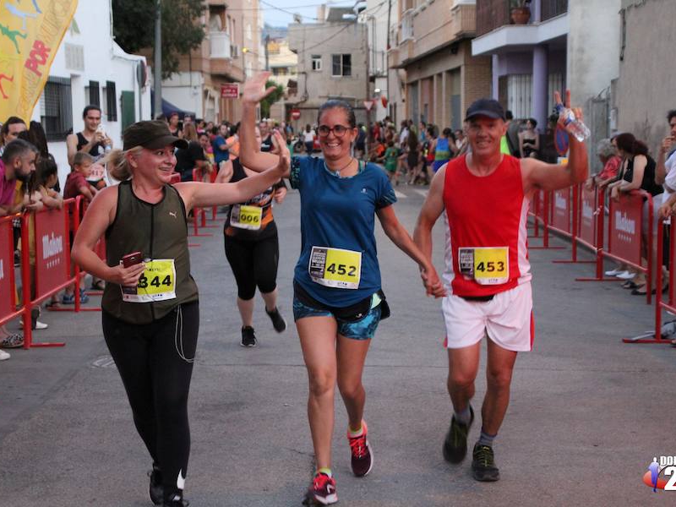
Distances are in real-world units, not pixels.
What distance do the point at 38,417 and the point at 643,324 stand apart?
19.2ft

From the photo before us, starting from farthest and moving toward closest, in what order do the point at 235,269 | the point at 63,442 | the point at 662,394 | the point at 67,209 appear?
the point at 67,209
the point at 235,269
the point at 662,394
the point at 63,442

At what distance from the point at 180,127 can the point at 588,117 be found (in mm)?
10478

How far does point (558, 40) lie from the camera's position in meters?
26.0

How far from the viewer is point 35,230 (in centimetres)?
940

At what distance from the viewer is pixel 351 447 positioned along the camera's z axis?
5.39 m

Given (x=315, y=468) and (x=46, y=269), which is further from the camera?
(x=46, y=269)

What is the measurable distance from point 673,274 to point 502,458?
3.42 meters

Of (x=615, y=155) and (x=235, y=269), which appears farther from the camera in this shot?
(x=615, y=155)

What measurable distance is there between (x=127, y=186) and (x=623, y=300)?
773cm

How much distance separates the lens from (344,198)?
5070 millimetres

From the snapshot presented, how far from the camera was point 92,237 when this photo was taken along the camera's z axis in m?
4.68

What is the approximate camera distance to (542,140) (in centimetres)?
2596

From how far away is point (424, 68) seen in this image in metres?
45.2

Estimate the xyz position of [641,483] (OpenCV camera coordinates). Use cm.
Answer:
(155, 117, 527)

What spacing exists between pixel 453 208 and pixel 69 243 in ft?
20.2

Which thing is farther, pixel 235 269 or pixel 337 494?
pixel 235 269

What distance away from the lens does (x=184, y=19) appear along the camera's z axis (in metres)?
41.1

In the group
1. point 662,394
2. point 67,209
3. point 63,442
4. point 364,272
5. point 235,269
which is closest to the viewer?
point 364,272

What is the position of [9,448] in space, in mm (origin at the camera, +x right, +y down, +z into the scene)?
(-1893, 1123, 5977)

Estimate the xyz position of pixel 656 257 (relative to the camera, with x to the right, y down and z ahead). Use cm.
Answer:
(302, 4, 980)

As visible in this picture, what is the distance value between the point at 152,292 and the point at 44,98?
1776 centimetres

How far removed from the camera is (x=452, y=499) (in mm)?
5068
